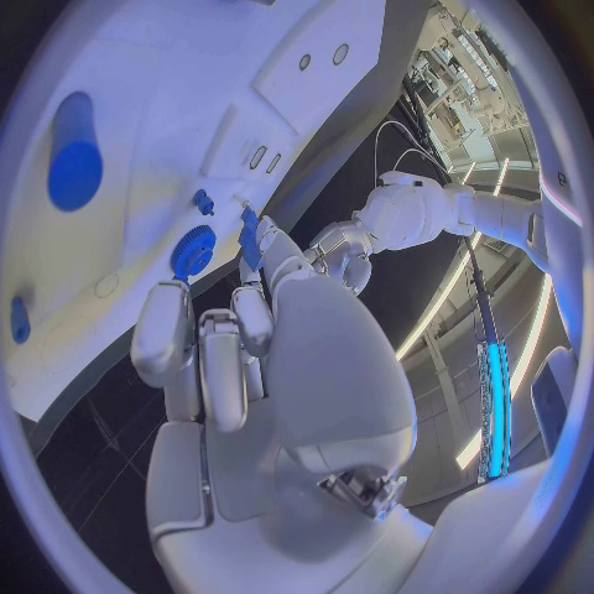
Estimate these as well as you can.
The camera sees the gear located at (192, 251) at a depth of 0.160 m.
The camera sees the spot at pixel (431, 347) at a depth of 2.114 m.
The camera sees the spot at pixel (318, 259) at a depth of 0.250 m.
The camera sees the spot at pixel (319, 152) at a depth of 0.291 m.
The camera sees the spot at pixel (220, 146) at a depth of 0.102 m.
